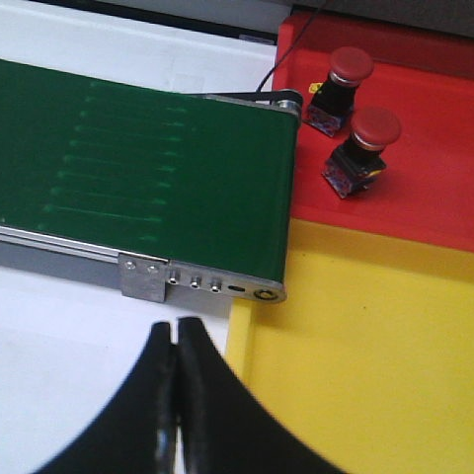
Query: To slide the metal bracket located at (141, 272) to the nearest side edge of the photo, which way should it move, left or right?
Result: Left.
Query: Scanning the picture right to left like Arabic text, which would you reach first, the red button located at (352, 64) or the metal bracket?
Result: The red button.
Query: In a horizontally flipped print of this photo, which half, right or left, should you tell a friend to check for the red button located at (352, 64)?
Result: Left.
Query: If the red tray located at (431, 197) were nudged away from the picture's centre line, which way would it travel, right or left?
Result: Right.
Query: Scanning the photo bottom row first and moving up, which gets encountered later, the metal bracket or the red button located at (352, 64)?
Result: The red button.
